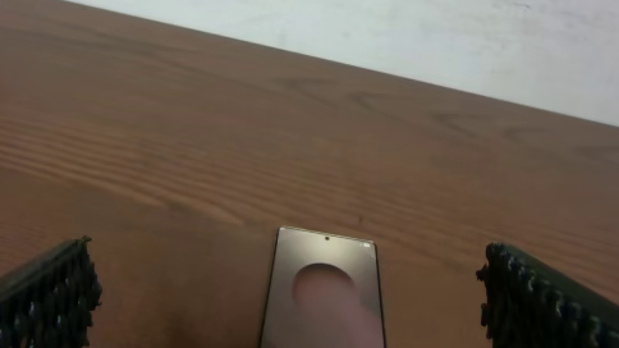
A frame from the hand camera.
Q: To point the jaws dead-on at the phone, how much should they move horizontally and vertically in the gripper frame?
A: 16 mm to the right / 155 mm down
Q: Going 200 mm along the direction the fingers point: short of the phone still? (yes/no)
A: no
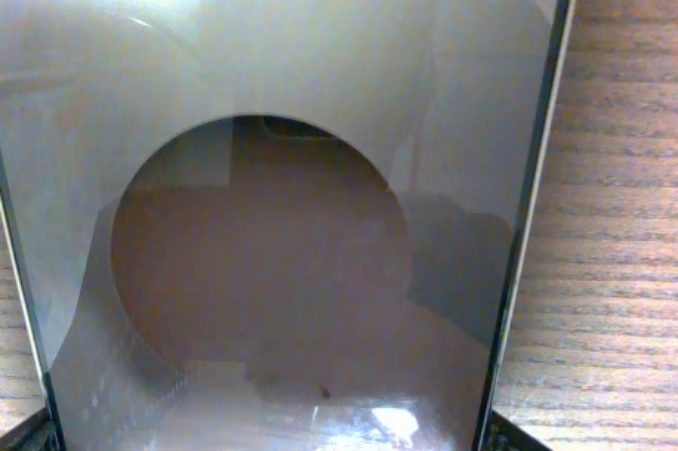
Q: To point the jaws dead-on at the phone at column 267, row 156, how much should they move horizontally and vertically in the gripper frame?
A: 1 mm to the left / 56 mm up
